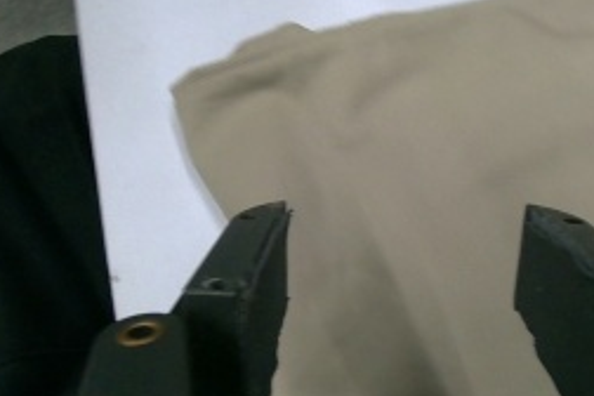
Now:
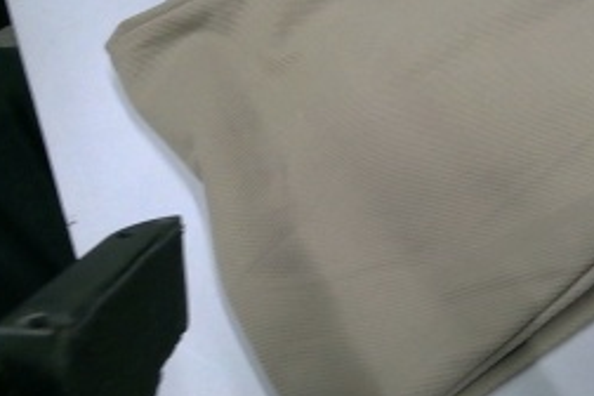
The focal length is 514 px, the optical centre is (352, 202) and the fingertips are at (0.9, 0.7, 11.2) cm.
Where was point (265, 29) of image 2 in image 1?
[340, 99]
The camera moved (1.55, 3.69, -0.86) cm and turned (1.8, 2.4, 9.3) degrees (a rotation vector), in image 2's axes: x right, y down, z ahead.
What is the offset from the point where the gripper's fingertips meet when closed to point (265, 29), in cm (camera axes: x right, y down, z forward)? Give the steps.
In image 1: (340, 99)
Lens distortion: small
Corrected for the turn = (340, 99) rotated by (-1.8, -2.4, -9.3) degrees = (303, 120)
Disparity in y = 120 - 29 = 91 px
Pixels from centre = 120 - 202 = -82 px
Depth = (focal length · move down - pixels from centre · move ahead) / disparity = (514 · 3.69 - (-82) · (-0.86)) / 91 = (1896.66 - 70.52) / 91 = 1826.14 / 91 = 20.1 cm
Right of the camera = (x - centre x) · depth / focal length = (265 - 352) · 20.1 / 514 = -3.4 cm
Down from the camera = (y - centre y) · depth / focal length = (29 - 202) · 20.1 / 514 = -6.8 cm
Offset = (right, down, depth) - fingertips = (-3.4, -6.8, 20.1) - (0.9, 0.7, 11.2) = (-4.3, -7.5, 8.9) cm
Would the fingertips close on that exact spot? no
